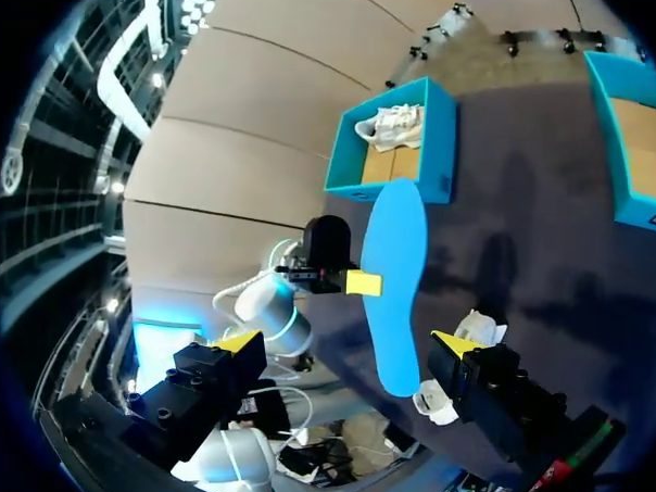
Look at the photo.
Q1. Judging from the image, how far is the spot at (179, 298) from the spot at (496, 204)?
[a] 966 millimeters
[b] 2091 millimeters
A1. [b]

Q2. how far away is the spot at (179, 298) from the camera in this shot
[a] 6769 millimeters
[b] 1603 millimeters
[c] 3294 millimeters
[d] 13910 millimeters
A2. [b]

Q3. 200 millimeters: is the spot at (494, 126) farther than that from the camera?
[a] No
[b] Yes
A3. [b]

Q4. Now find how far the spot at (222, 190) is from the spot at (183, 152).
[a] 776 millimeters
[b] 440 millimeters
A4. [b]

